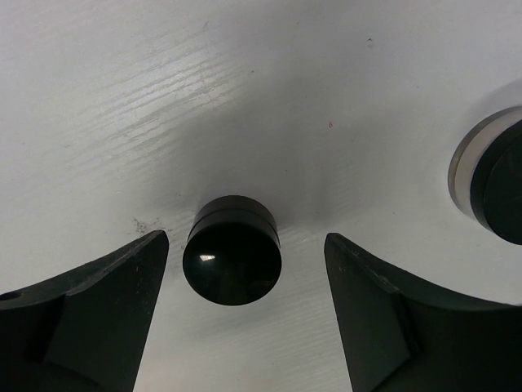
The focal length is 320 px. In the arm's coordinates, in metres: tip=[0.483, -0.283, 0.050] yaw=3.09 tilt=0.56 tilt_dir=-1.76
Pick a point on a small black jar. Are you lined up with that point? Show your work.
Small black jar: pixel (232, 260)
Going straight down, the gripper lands at: (246, 237)
Gap right in the picture ≈ -0.007 m
Gap up in the picture ≈ -0.004 m
Picture right, in the arm's axes = (cos(yaw), sin(yaw)) = (cos(3.09), sin(3.09)) = (-0.999, 0.052)
Picture up, in the arm's axes = (-sin(yaw), cos(yaw)) = (-0.052, -0.999)
Move = gap right × picture right + gap up × picture up = -0.007 × (-0.999, 0.052) + (-0.004) × (-0.052, -0.999) = (0.007, 0.004) m
New position = tip + move = (0.483, -0.283) + (0.007, 0.004) = (0.490, -0.279) m
Length of the move = √(0.007² + 0.004²) = 0.008 m
Lined up (within 0.02 m)? 0.008 < 0.02, so yes
